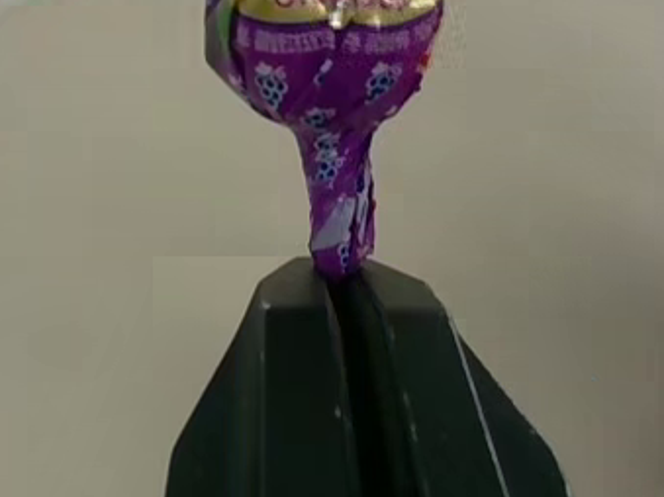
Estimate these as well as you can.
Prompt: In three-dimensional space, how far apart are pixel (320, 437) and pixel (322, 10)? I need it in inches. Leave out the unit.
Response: 1.8

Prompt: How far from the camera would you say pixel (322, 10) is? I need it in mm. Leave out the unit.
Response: 82

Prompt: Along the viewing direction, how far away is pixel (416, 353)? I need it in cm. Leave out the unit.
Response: 7.2

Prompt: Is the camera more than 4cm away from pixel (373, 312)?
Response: Yep

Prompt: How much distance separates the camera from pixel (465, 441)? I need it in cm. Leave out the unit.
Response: 6.5

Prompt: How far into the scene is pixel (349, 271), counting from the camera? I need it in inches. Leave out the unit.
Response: 3.6

